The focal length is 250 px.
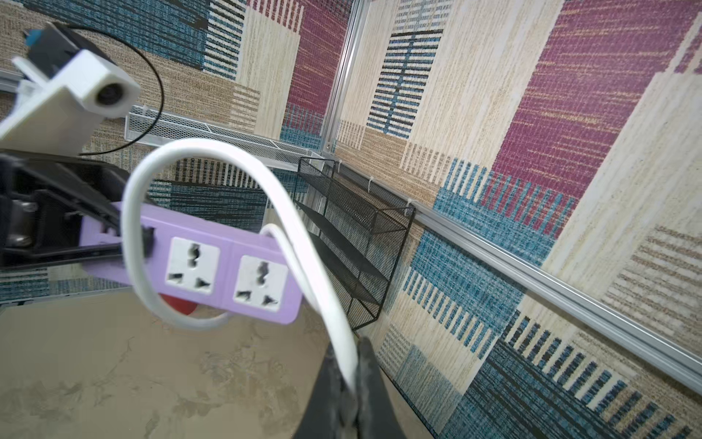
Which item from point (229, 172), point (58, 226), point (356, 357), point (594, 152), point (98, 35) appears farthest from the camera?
point (229, 172)

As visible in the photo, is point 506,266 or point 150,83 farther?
point 150,83

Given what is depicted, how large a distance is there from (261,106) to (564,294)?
0.736 metres

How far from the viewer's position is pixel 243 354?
54.2 cm

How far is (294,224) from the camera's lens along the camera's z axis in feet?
0.291

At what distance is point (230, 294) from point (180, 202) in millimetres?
602

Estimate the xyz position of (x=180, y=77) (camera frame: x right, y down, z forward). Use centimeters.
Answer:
(-37.0, -28.9, 54.8)

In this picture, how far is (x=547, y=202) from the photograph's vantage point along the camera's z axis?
0.390m

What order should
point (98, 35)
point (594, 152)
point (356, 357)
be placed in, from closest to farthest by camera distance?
point (356, 357) < point (594, 152) < point (98, 35)

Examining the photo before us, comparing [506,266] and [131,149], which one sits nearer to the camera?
[506,266]

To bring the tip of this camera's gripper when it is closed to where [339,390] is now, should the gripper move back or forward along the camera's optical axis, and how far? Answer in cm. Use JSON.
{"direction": "back", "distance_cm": 2.5}

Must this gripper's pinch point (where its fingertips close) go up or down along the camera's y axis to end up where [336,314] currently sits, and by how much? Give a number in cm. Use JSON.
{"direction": "up", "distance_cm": 2.1}

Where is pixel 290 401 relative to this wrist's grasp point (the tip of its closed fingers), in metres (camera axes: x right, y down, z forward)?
(-0.112, 0.287, 0.390)

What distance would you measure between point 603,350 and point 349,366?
46.6 centimetres

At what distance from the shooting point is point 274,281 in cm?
17.6

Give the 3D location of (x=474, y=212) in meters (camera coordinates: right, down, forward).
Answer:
(0.246, -0.009, 0.476)

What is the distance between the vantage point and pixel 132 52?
0.491 m

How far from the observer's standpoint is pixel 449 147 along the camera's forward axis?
1.671 feet

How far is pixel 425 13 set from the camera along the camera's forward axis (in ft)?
1.789

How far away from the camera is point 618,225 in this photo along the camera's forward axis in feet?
1.093

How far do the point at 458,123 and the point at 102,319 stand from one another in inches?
32.45

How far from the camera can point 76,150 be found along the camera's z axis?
0.626 feet

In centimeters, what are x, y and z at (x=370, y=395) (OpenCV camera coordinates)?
(0.6, 4.6, 6.8)

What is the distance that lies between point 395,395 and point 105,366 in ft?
1.884

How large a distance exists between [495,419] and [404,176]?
47.5cm

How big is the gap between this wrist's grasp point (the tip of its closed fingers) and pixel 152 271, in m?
0.157

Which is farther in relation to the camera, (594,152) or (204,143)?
(594,152)
